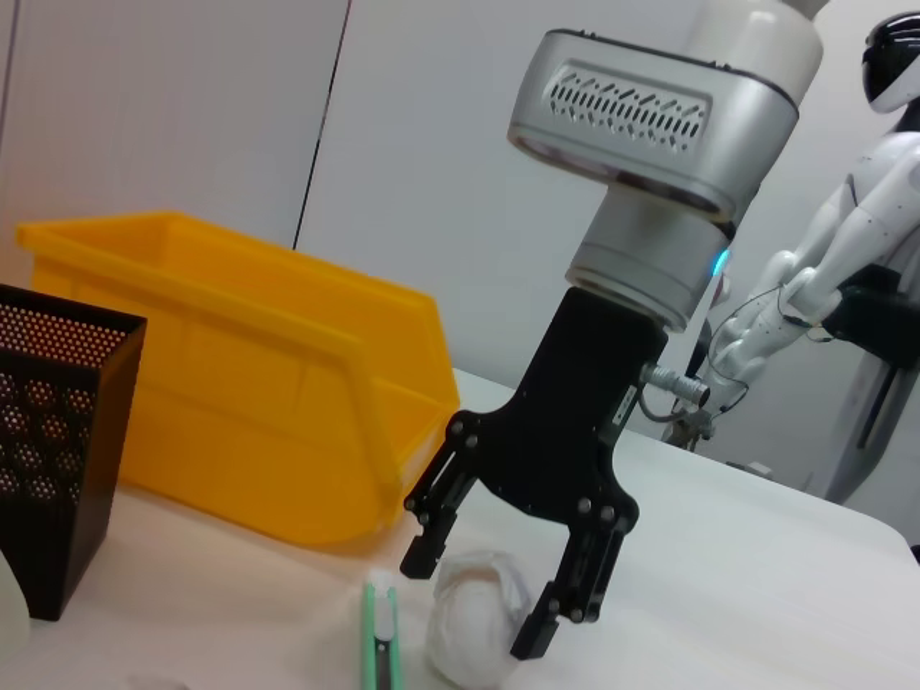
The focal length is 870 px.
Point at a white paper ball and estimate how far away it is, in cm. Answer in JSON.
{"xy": [475, 621], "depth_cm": 36.9}
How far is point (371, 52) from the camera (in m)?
0.82
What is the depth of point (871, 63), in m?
1.87
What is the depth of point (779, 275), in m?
2.06
